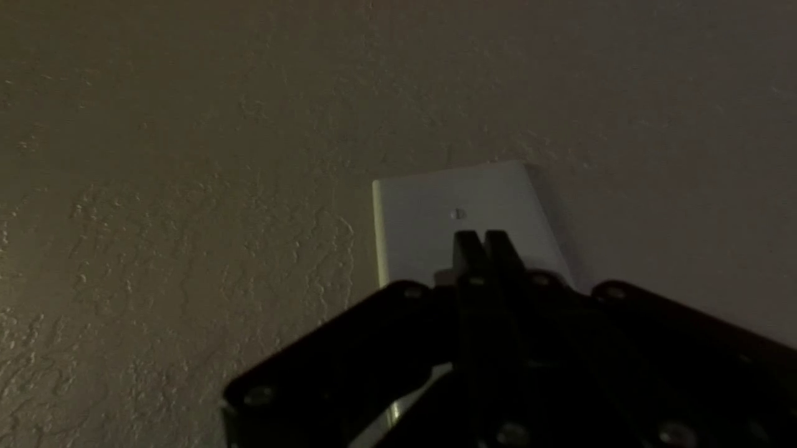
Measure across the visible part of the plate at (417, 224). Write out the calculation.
True span ≈ 8.2 cm
Edge pixels: (376, 234), (548, 222)
Span in the image = √((548 − 376)² + (234 − 222)²) = 172 px
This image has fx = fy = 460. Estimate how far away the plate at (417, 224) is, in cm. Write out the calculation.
Distance from the camera = focal length × true span ÷ span in the image = 460 × 8.2 ÷ 172 = 21.9 cm
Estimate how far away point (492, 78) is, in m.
0.30
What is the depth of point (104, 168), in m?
0.28
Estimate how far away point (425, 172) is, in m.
0.25
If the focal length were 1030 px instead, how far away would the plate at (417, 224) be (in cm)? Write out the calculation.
Distance from the camera = focal length × true span ÷ span in the image = 1030 × 8.2 ÷ 172 = 49.1 cm
